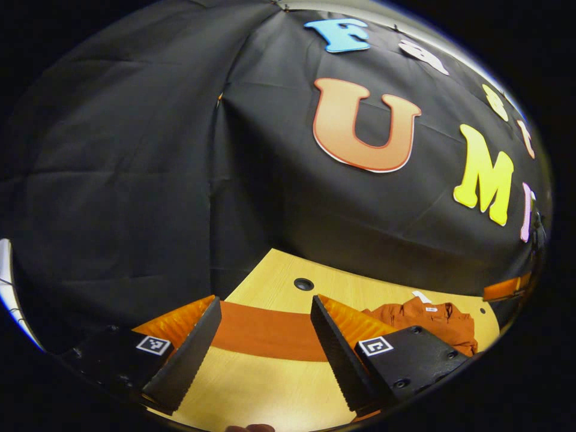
the point at 220,214/the point at 291,306 closer to camera	The point at 291,306
the point at 368,285 depth	50.4 centimeters
distance camera to the point at 300,311	35.3 centimeters
measured depth of the point at 335,134	44.8 centimeters
Distance (the point at 296,185, the point at 335,134)	18.6 centimeters
the point at 300,311 to the point at 181,302 dist	42.6 centimeters
